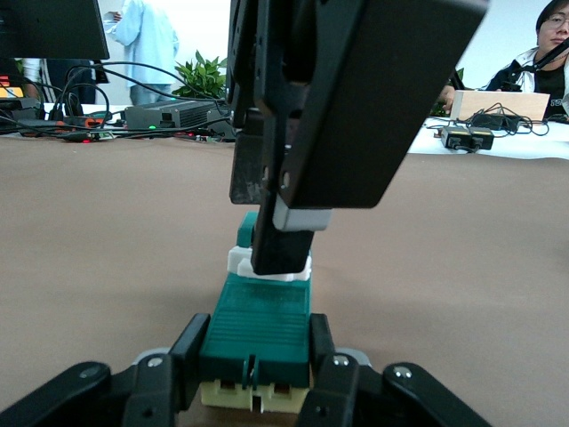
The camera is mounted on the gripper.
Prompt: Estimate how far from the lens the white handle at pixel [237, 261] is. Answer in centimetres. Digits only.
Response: 16.8

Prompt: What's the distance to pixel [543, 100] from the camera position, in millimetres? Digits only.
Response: 1059

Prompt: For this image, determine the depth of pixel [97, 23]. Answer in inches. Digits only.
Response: 28.3

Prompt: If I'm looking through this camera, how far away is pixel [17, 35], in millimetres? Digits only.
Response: 739

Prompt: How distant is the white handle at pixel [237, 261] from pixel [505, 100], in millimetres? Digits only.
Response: 1213

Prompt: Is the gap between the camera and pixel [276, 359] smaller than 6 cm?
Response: no

